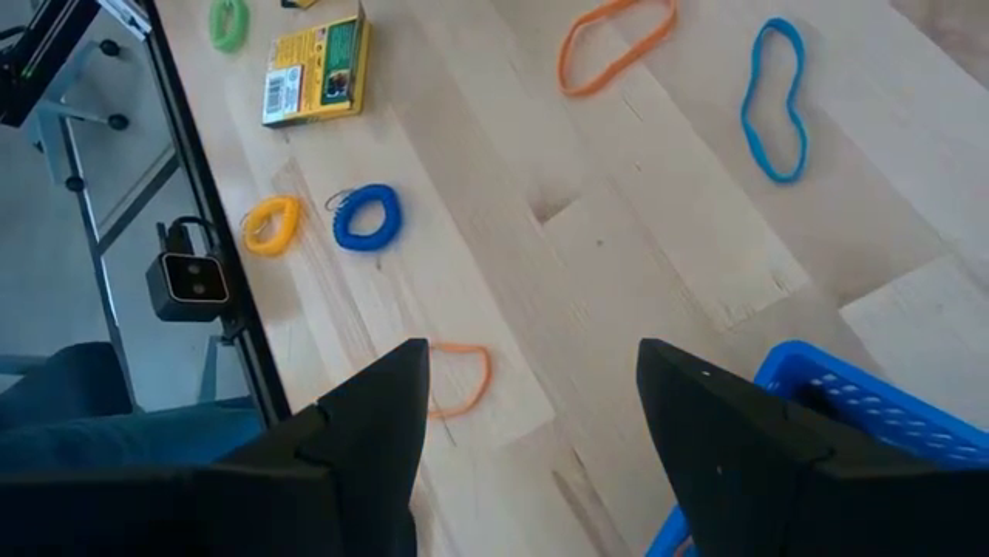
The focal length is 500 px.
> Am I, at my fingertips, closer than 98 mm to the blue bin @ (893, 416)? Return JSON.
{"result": false}
